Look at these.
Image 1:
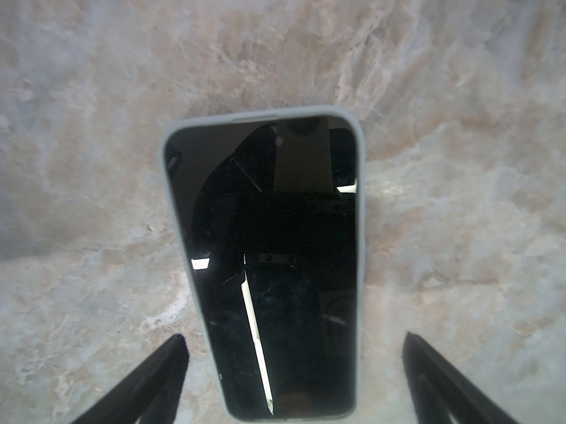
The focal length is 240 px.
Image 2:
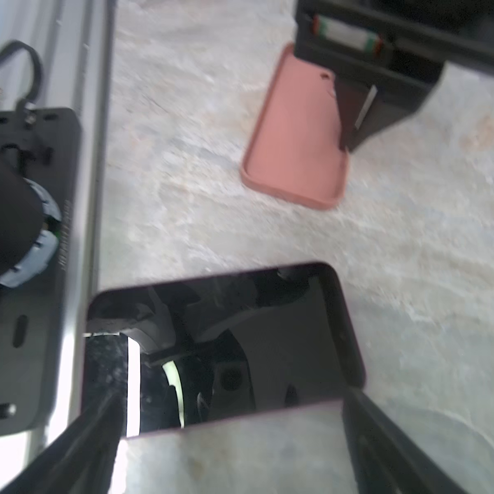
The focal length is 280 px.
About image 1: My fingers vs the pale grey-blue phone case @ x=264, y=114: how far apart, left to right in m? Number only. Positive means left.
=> 0.01
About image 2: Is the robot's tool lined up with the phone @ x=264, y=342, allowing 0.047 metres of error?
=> Yep.
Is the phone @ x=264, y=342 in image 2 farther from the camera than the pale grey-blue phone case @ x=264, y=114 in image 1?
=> Yep.
